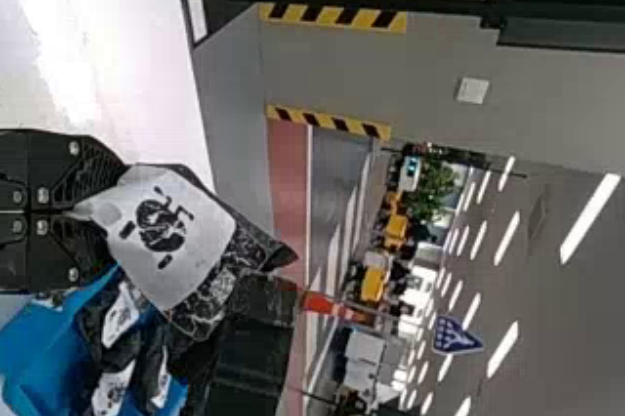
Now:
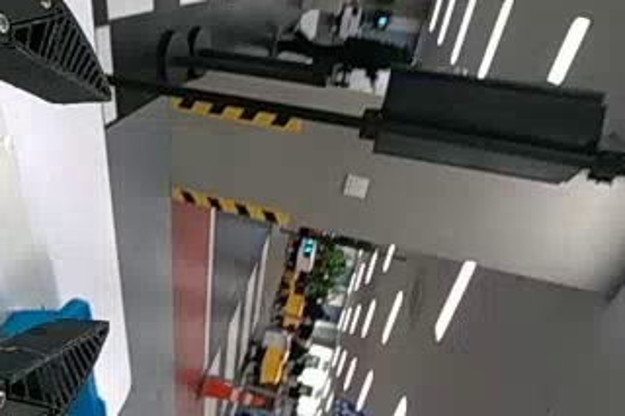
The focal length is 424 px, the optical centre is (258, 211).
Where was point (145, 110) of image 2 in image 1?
[234, 23]
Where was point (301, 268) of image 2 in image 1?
[404, 188]
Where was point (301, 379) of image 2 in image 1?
[403, 299]
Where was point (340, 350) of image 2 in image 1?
[445, 272]
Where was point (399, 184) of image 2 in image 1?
[527, 84]
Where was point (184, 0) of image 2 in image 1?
out of view
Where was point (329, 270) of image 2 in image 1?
[434, 190]
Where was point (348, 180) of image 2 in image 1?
[463, 84]
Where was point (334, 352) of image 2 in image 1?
[439, 274]
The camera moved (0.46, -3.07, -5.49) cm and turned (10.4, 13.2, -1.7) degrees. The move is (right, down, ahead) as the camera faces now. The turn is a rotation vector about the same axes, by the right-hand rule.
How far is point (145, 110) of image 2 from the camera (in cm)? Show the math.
In image 1: (234, 23)
Lens distortion: small
Corrected for the turn = (234, 23) rotated by (-10.4, -13.2, 1.7) degrees = (142, 102)
Parallax in y = 102 - 110 = -8 px, too small to triangulate
Depth by eye ≈ 225.5 cm
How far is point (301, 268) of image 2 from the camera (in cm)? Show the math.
In image 1: (404, 188)
Lens distortion: small
Corrected for the turn = (404, 188) rotated by (-10.4, -13.2, 1.7) degrees = (301, 268)
Parallax in x = 301 - 301 = 0 px, too small to triangulate
Depth by eye ≈ 995.0 cm
